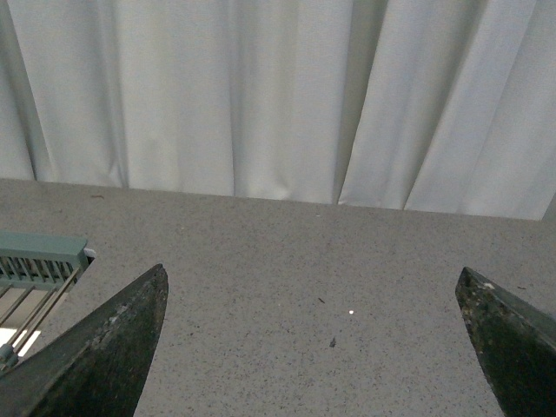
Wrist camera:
Operator: What depth would a depth sensor at the camera report for the spot at 250,303 (inches)?
Robot: 17.6 inches
Operator: What depth would a depth sensor at the camera report for the spot at 428,156 (inches)?
Robot: 23.5 inches
Operator: What depth would a depth sensor at the camera report for the spot at 539,24 (inches)?
Robot: 19.3 inches
Operator: What depth would a depth sensor at the camera report for the spot at 444,67 (inches)?
Robot: 21.1 inches
Operator: What depth would a depth sensor at the camera report for the spot at 169,145 (inches)?
Robot: 24.2 inches
Operator: What depth would a depth sensor at the camera report for the spot at 30,162 (inches)?
Robot: 26.3 inches
